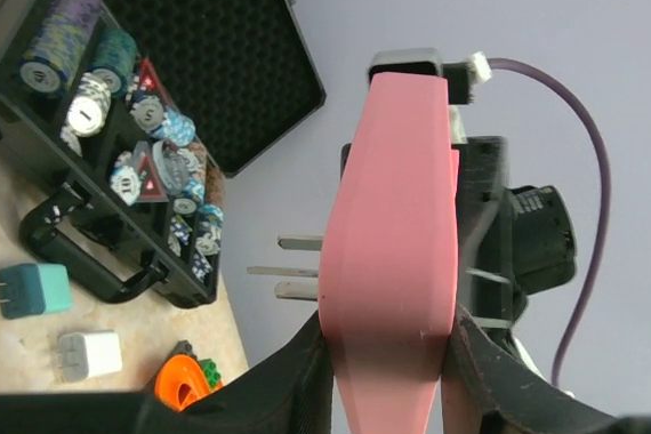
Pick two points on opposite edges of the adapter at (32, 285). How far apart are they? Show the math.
True size ~ 4.0 cm
Edge pixels: (29, 264), (37, 314)
Size in the image = sqrt((37 - 29)**2 + (314 - 264)**2) = 51 px
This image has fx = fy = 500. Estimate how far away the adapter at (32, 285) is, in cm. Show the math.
Distance = focal length * true size / size in the image = 500 * 4.0 / 51 = 39.2 cm
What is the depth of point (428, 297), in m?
0.110
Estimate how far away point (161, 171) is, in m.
0.533
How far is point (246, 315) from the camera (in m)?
0.851
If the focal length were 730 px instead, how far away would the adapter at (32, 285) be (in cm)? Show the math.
Distance = focal length * true size / size in the image = 730 * 4.0 / 51 = 57.3 cm
